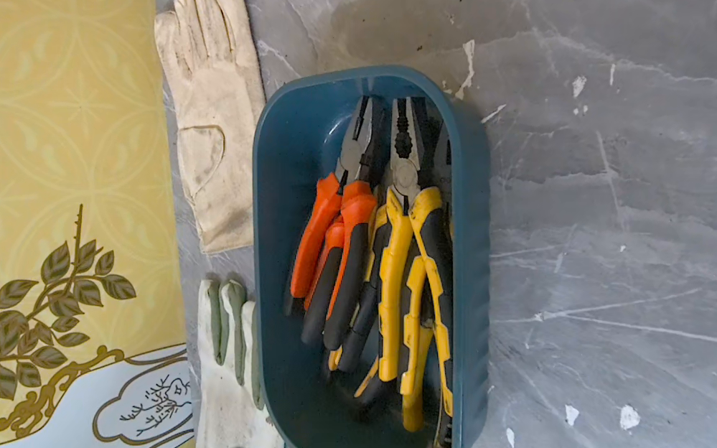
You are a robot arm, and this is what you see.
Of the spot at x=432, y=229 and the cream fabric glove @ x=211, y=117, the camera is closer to the spot at x=432, y=229.
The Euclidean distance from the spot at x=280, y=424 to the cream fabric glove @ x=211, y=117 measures 26.8 cm.
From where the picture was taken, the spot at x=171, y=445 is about 58.7 cm away.
